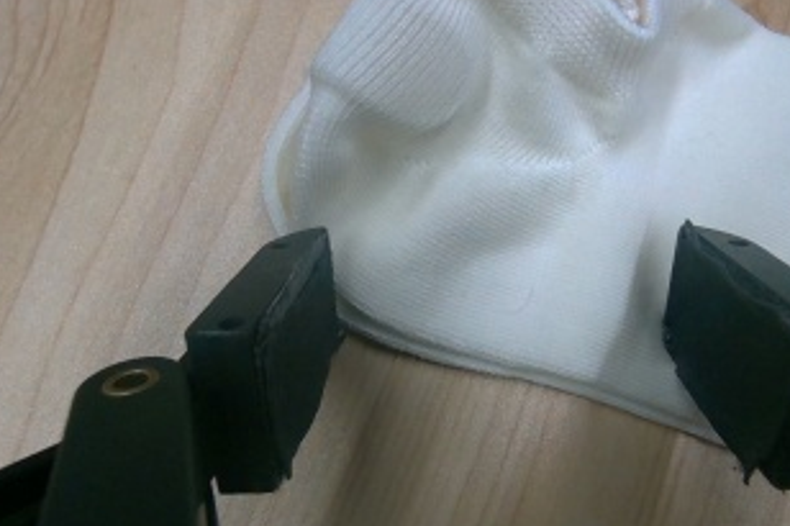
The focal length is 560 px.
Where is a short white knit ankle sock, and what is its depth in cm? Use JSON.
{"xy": [514, 129], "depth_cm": 10.1}
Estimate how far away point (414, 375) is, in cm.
10.5
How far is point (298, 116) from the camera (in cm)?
11.8
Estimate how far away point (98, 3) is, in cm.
12.4
